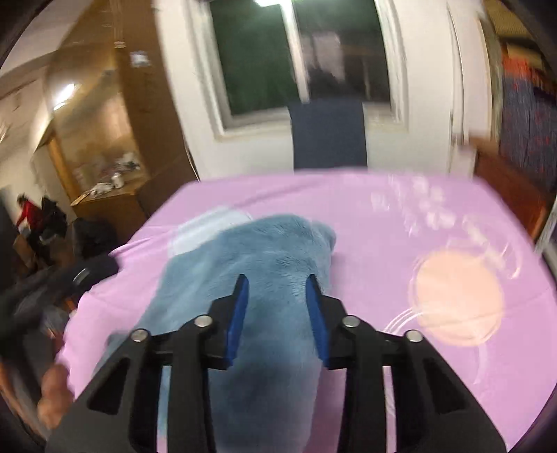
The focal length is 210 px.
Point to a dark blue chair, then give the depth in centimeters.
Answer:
[327,136], 100.2 centimeters

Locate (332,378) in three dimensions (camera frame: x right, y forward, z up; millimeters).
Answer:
(53, 162, -142)

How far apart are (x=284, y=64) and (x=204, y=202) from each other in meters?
1.035

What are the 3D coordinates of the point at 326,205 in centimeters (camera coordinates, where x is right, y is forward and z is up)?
(9.4, 38.9, 4.3)

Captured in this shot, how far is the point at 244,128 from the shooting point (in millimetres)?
1219

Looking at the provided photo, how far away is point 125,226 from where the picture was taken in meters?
1.051

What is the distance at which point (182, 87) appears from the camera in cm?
103.1

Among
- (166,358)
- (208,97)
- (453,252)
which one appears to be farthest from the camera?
(208,97)

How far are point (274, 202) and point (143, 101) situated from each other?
111.1cm

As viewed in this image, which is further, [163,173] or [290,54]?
[163,173]

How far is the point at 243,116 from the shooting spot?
1248 mm

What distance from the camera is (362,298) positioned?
227mm

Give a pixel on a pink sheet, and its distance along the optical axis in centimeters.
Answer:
(383, 244), 28.7 centimeters

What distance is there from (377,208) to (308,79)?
103.2cm

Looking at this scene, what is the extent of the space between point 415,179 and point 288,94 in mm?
997

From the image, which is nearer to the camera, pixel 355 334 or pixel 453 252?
pixel 355 334

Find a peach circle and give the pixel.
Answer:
(457, 296)

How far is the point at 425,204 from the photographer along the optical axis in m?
0.337

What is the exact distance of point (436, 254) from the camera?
0.806 ft

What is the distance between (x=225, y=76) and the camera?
3.581 ft
